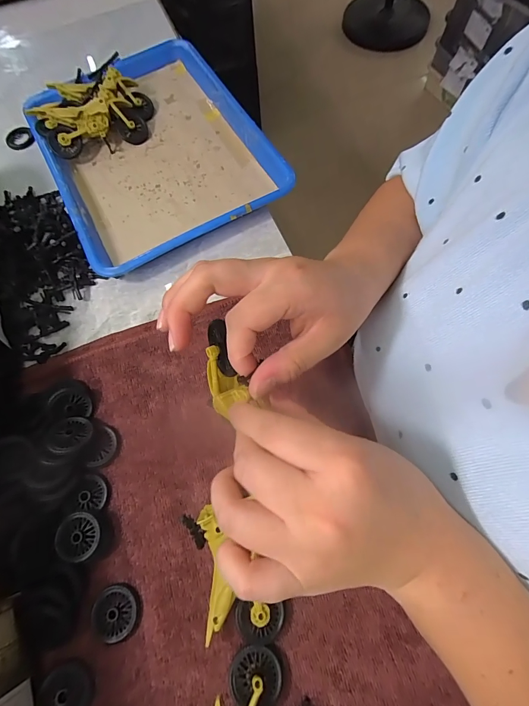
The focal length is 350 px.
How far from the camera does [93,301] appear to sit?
15.26 inches

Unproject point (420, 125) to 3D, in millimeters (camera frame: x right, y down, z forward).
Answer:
(741, -1080, 1604)

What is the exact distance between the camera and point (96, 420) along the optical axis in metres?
0.34

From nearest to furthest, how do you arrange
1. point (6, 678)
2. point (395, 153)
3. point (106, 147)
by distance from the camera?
point (6, 678) → point (106, 147) → point (395, 153)

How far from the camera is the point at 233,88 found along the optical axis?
4.054 ft

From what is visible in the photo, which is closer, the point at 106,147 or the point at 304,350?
the point at 304,350

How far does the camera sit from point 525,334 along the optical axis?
174 millimetres

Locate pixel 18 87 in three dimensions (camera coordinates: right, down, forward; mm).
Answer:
(-385, -415, 532)

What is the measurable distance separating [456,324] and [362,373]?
0.298 feet

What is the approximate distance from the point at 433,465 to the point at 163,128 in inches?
20.31

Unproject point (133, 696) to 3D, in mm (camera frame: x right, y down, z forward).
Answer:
(-97, 255, 267)

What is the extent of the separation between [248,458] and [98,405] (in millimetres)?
231

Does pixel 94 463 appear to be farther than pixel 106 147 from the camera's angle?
No

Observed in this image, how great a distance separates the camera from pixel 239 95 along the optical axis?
126.8cm

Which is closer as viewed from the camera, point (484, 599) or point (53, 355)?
point (484, 599)

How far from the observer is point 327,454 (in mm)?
152

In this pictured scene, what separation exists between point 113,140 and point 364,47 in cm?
187.9

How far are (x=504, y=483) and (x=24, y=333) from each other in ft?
1.42

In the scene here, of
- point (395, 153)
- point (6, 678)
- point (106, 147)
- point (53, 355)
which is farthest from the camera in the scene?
point (395, 153)

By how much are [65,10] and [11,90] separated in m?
0.19

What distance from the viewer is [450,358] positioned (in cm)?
20.8

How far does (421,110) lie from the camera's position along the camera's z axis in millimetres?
1591

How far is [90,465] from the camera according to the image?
31.5cm
